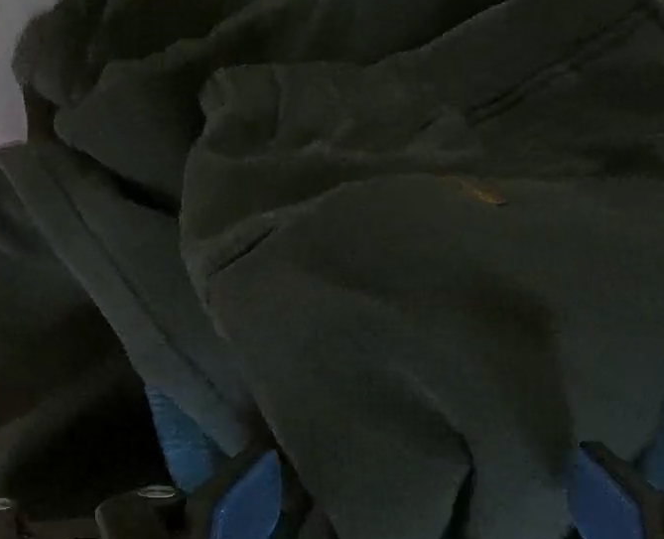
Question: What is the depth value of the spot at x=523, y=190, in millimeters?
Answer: ~216 mm

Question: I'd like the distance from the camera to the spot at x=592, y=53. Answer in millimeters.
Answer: ~298 mm

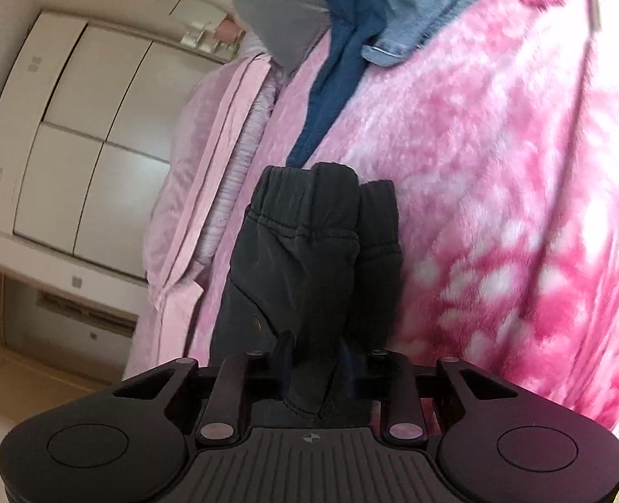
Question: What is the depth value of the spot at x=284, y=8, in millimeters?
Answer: ~582 mm

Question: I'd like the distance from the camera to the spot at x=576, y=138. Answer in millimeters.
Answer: ~93 mm

